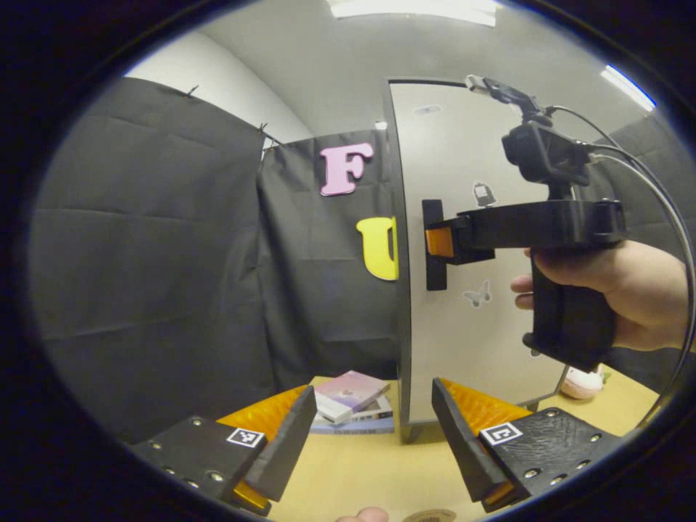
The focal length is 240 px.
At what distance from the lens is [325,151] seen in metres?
1.15

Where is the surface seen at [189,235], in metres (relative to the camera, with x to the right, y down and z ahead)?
(-0.636, -0.119, 0.767)

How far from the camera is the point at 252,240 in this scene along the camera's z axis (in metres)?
1.07

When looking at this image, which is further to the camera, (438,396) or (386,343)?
(386,343)

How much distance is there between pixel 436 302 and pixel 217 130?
1274mm

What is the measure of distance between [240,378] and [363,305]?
0.69 m

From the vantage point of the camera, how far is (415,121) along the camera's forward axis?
34.7 centimetres

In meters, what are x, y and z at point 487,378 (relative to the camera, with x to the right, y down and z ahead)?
(0.278, 0.272, 0.349)

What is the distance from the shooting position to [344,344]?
3.328 ft

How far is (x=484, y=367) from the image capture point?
0.35m

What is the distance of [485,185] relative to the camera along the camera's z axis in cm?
33.3

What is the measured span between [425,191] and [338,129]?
10.017 feet

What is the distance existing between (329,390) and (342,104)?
3.00 metres

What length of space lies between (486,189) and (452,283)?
0.650ft

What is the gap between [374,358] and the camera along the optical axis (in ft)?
3.27

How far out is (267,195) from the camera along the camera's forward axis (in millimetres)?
1131

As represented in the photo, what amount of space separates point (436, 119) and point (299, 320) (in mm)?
1017

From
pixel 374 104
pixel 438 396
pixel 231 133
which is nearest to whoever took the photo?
pixel 438 396

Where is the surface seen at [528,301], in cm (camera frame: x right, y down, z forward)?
(14.4, 3.6, 14.3)

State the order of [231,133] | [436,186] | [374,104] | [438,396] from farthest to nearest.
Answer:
[374,104]
[231,133]
[436,186]
[438,396]

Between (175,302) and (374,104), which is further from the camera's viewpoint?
(374,104)

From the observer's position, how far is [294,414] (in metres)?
0.09

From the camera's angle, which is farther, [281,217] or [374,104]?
[374,104]
